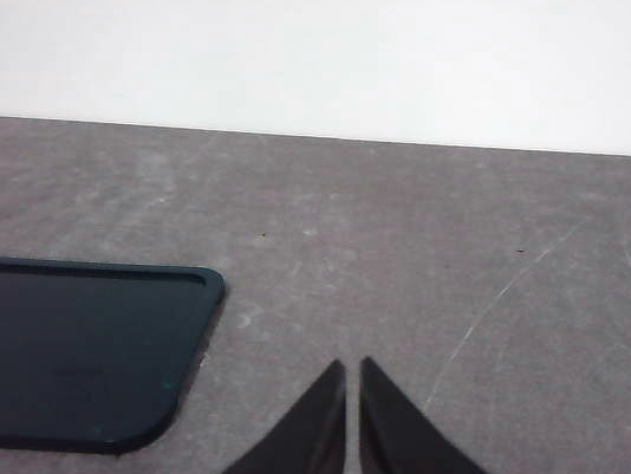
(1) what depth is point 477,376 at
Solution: approx. 31.5 centimeters
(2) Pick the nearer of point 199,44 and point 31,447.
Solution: point 31,447
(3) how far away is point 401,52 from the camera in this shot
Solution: approx. 65.2 centimeters
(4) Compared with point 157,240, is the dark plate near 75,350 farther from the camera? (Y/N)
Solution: N
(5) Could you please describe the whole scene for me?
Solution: A worn, grey-brown surface with pale scuffs and scratches stretches back to a plain white background. A dark, shallow tray with rounded corners is partly in view on the left, and the dark gripper fingers show at the bottom.
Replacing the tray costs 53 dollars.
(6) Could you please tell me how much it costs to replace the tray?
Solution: 53 dollars.
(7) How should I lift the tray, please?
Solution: Grip the rim and keep it level.
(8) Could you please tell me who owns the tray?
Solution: I'm sorry, I can't tell who owns it from a photo.
